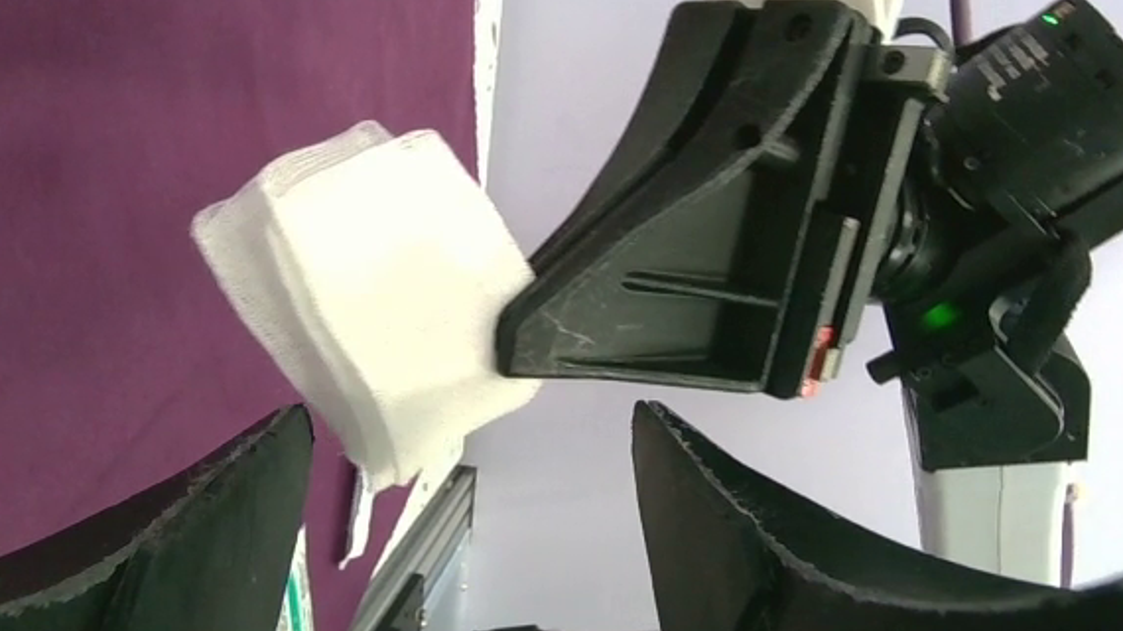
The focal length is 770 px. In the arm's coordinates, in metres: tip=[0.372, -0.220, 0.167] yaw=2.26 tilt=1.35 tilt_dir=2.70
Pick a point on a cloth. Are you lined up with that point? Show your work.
Cloth: pixel (365, 257)
Spot straight below the gripper: (427, 404)
Offset right in the picture ≈ 0.002 m
Offset up in the picture ≈ 0.029 m
Picture right, in the arm's axes = (cos(yaw), sin(yaw)) = (cos(2.26), sin(2.26)) = (-0.636, 0.772)
Picture up, in the arm's axes = (-sin(yaw), cos(yaw)) = (-0.772, -0.636)
Move = offset right * picture right + offset up * picture up = 0.002 * (-0.636, 0.772) + 0.029 * (-0.772, -0.636) = (-0.024, -0.017) m
New position = tip + move = (0.372, -0.220) + (-0.024, -0.017) = (0.348, -0.237) m
Length of the move = sqrt((-0.024)^2 + (-0.017)^2) = 0.029 m
Lined up (within 0.02 m)? 0.029 >= 0.02, so no
